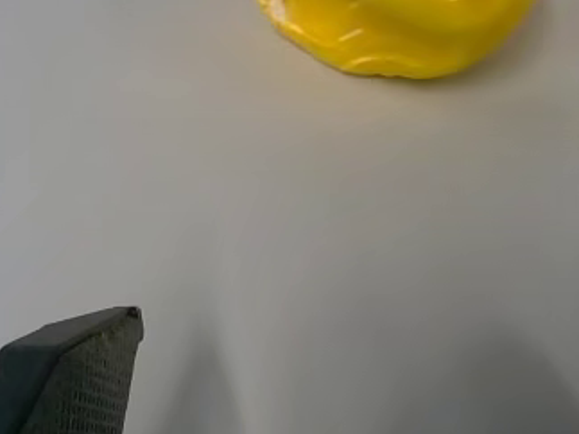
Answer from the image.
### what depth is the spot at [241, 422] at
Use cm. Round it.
11 centimetres

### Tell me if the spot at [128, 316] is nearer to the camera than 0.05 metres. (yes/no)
no

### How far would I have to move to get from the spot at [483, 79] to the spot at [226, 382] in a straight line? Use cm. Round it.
10 centimetres

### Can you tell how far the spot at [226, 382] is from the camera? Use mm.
121 millimetres

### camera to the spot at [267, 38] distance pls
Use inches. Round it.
8 inches

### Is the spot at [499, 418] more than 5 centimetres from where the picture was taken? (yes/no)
yes

